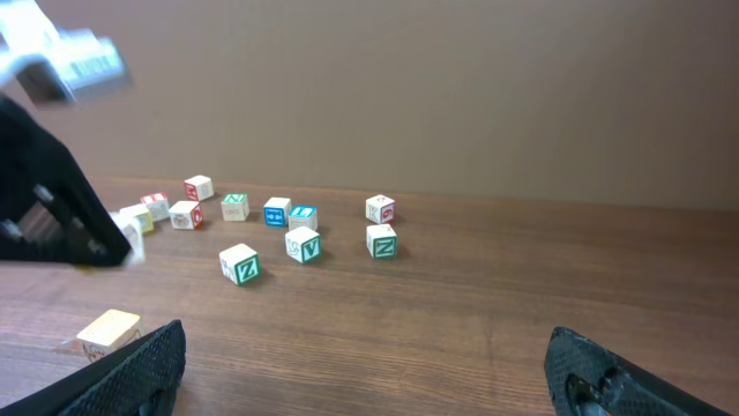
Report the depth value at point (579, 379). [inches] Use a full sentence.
Seen from the camera, point (579, 379) lies at a depth of 3.2in.
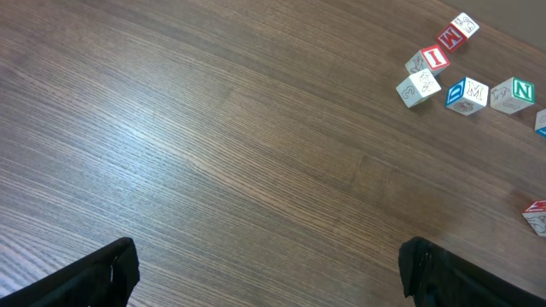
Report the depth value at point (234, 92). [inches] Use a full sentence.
Seen from the camera, point (234, 92) lies at a depth of 12.2in.
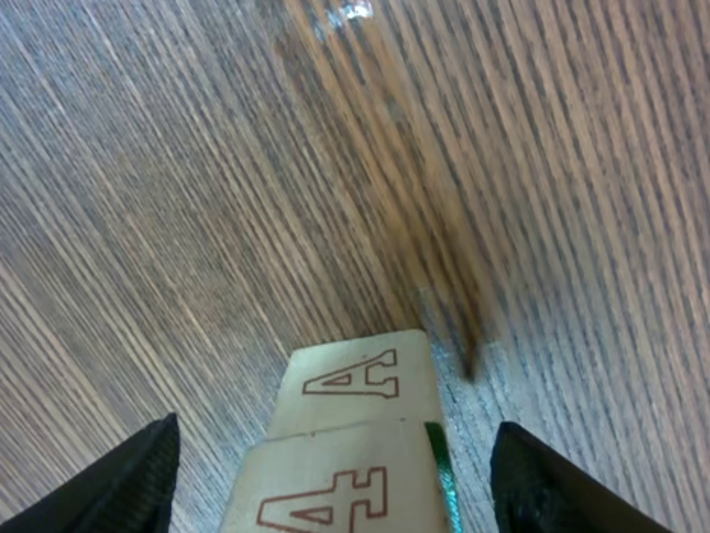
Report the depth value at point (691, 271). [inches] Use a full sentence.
Seen from the camera, point (691, 271) lies at a depth of 3.9in.
